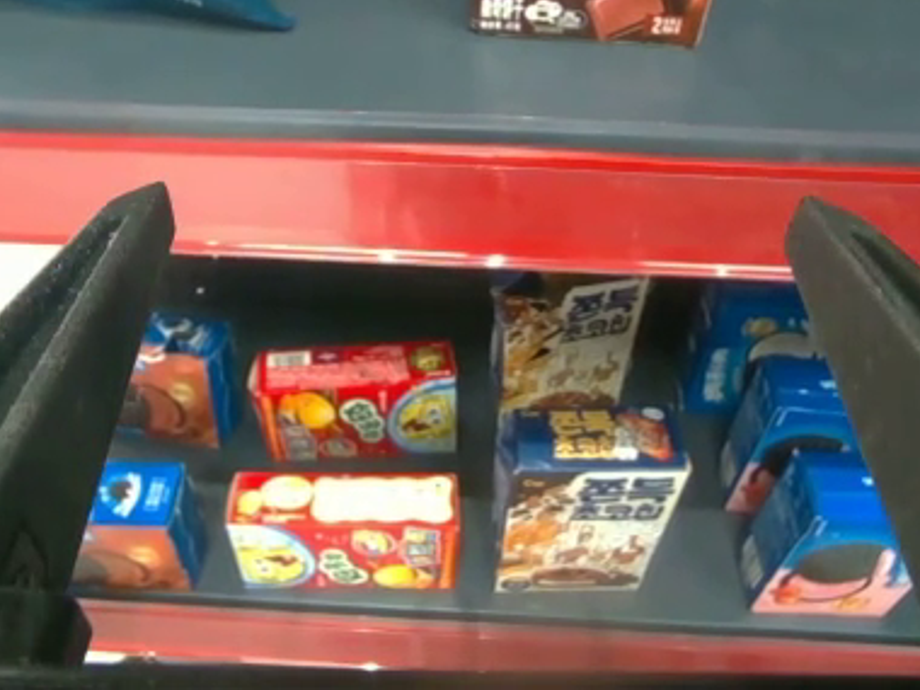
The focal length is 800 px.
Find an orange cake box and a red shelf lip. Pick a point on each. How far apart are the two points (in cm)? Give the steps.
Orange cake box: pixel (328, 531), depth ≈ 52.5 cm
Red shelf lip: pixel (509, 207), depth ≈ 27.6 cm
Difference across the image ≈ 21.7 cm
Depth difference = 52.5 - 27.6 = 24.9 cm
Straight-line distance = √(difference across the image² + depth difference²) = √(21.7² + 24.9²) = 33.0 cm
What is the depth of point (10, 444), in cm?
7.7
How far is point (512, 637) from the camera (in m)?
0.550
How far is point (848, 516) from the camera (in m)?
0.495
